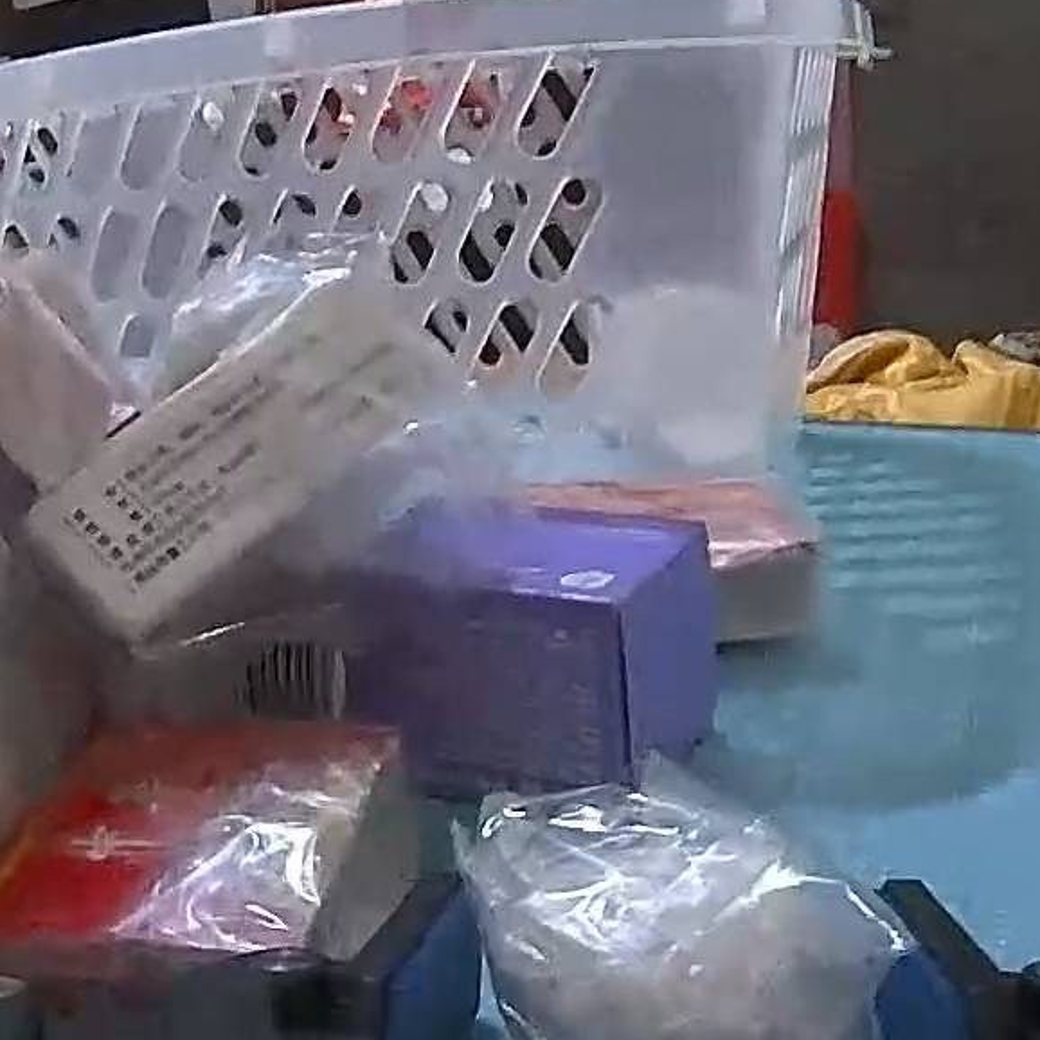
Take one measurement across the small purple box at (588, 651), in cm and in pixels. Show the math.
Real span ≈ 5.7 cm
Edges: (362, 651), (715, 651)
Span in the image = 715 − 362 = 353 px
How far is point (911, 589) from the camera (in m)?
0.29
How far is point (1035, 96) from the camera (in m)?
2.47
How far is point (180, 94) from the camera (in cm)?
26.2
